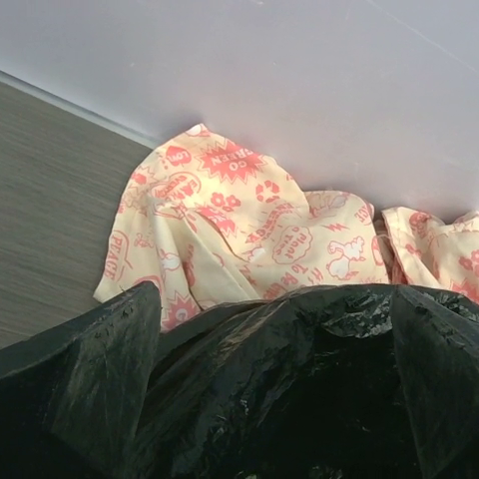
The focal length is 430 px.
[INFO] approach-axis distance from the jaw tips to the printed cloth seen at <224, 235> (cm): 19
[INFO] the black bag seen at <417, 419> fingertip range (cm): 6
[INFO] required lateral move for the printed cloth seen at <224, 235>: left
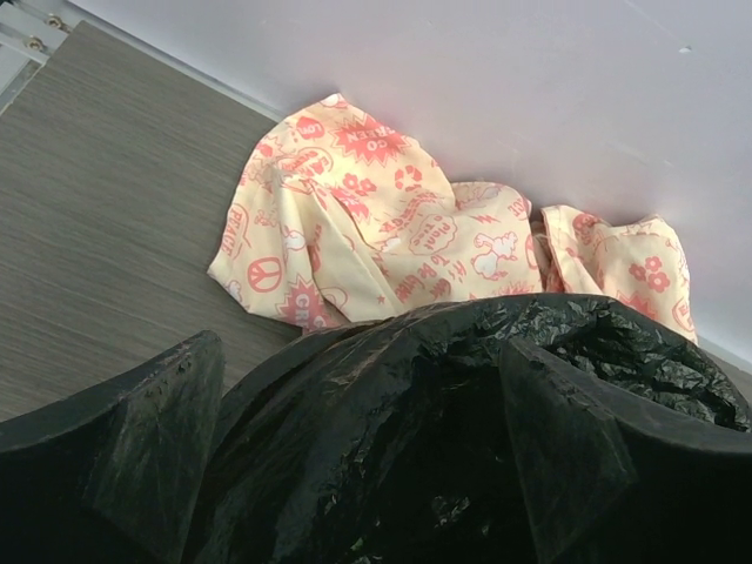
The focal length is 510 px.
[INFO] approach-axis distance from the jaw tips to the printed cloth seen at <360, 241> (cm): 19
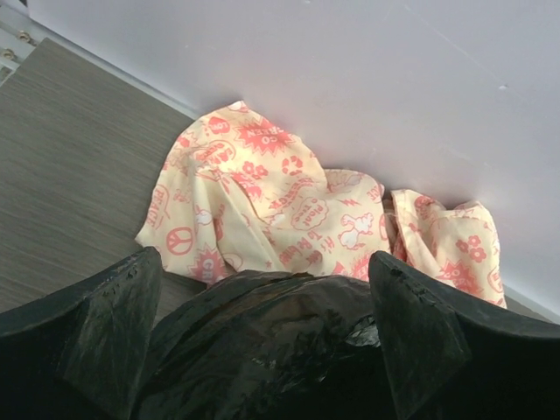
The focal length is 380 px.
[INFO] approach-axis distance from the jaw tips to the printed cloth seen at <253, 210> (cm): 18
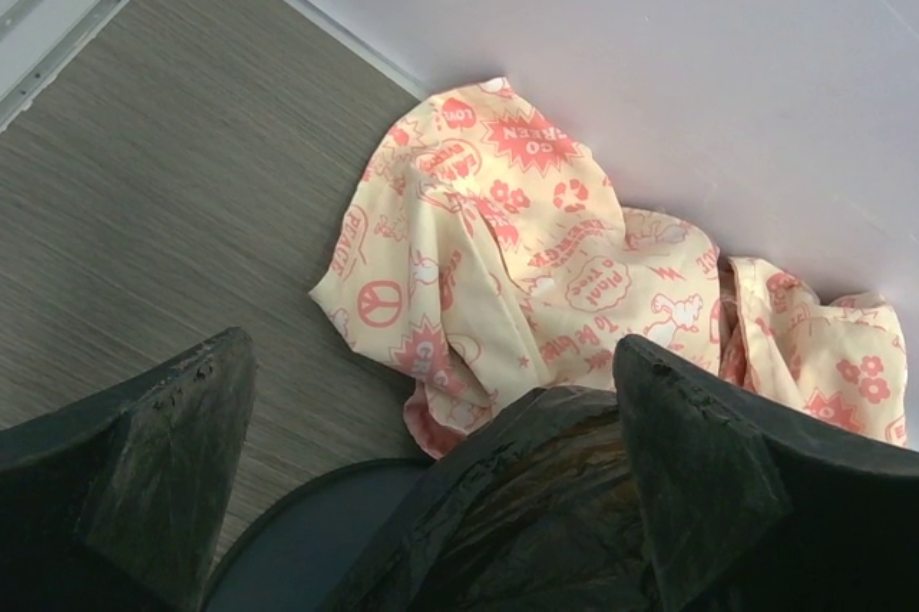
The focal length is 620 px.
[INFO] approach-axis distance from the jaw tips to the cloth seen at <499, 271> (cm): 15
